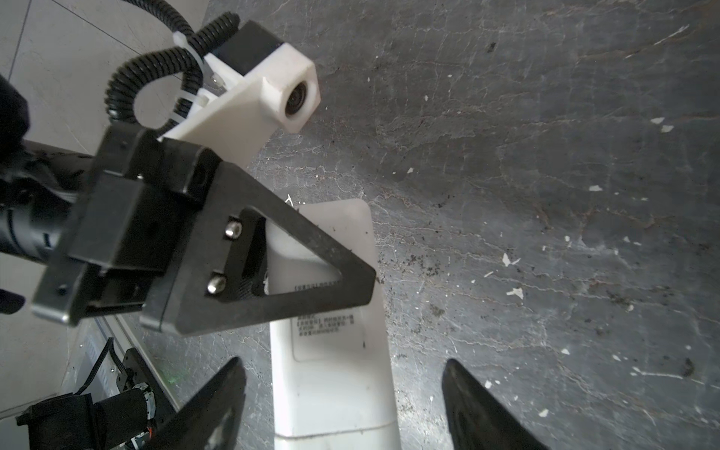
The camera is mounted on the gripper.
> In the wrist camera, up or down from the end effector centerline, how far is the remote control near (331, 370)? (Unit: cm) Answer in a sentence.
Relative to where the jaws point in the wrist view, the remote control near (331, 370) is 1.3 centimetres down.
> Camera-to-remote control near (331, 370) range? (Unit: cm) Answer in a sentence.
The image puts the remote control near (331, 370) at a depth of 10.8 centimetres.
